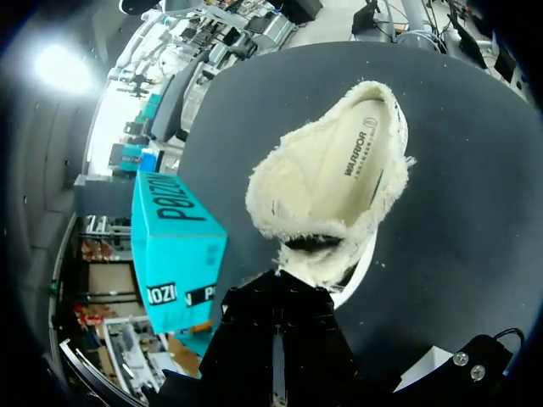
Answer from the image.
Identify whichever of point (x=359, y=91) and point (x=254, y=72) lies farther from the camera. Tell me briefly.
Point (x=254, y=72) is further away.
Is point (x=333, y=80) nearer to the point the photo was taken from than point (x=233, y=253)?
yes
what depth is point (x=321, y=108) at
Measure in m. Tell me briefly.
About 0.224 m.
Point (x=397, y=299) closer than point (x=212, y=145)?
yes
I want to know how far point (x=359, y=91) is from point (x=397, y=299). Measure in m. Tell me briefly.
approx 0.229 m
